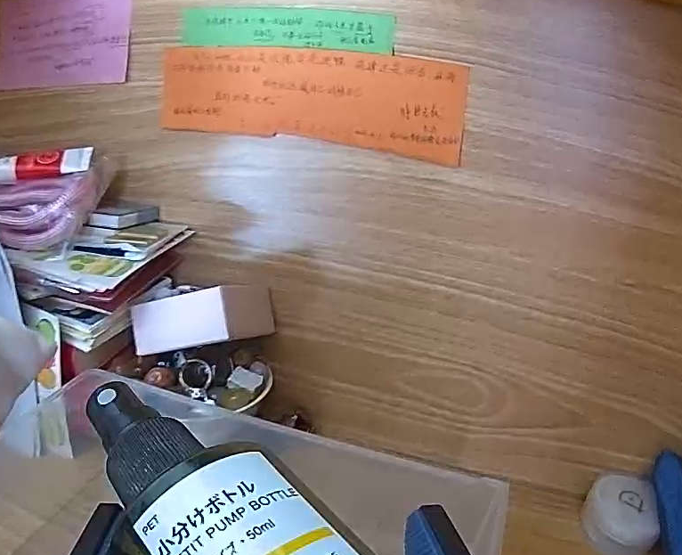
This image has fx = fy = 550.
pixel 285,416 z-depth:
40 centimetres
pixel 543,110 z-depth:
31 centimetres
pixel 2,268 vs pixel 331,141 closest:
pixel 2,268
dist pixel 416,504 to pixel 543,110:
24 centimetres
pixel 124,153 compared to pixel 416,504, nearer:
pixel 416,504
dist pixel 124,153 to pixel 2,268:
14 centimetres
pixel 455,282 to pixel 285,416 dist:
16 centimetres
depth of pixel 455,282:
35 centimetres
